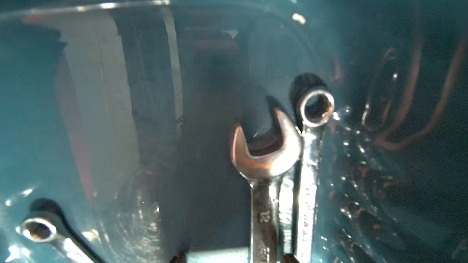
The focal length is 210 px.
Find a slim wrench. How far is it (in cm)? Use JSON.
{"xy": [315, 114], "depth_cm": 7.6}
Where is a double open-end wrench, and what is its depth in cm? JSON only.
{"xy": [263, 169], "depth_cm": 8.1}
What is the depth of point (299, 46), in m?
0.070
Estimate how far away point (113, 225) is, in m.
0.087
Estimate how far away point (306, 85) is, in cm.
7.4
